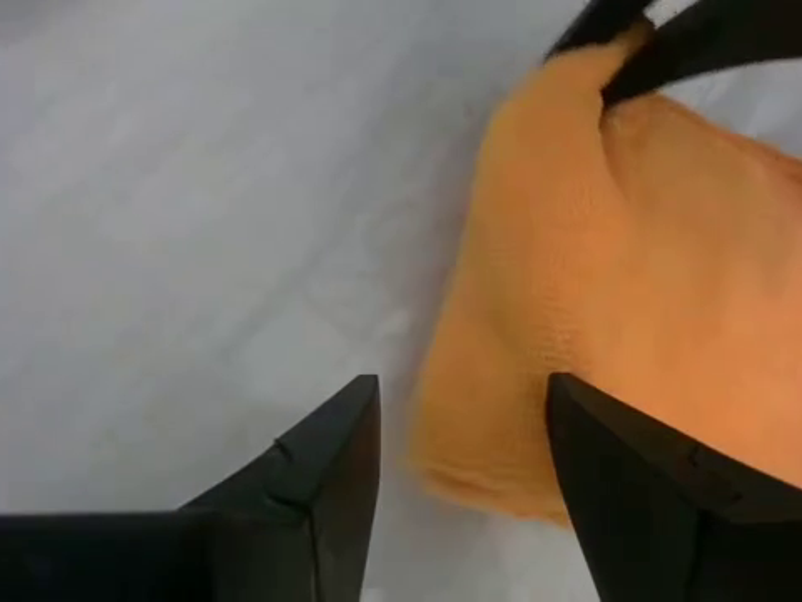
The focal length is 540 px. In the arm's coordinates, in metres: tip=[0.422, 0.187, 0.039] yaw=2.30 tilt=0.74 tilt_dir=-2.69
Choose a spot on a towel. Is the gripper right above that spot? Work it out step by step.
Towel: pixel (677, 286)
Going straight down, the gripper lands at: (426, 413)
Offset right in the picture ≈ 0.085 m
Offset up in the picture ≈ 0.044 m
Picture right, in the arm's axes = (cos(yaw), sin(yaw)) = (cos(2.30), sin(2.30)) = (-0.666, 0.746)
Picture up, in the arm's axes = (-sin(yaw), cos(yaw)) = (-0.746, -0.666)
Move = offset right × picture right + offset up × picture up = 0.085 × (-0.666, 0.746) + 0.044 × (-0.746, -0.666) = (-0.089, 0.034) m
New position = tip + move = (0.422, 0.187) + (-0.089, 0.034) = (0.333, 0.221) m
Distance to move = √((-0.089)² + 0.034²) = 0.095 m
Lined up (within 0.02 m)? 0.095 ≥ 0.02, so no
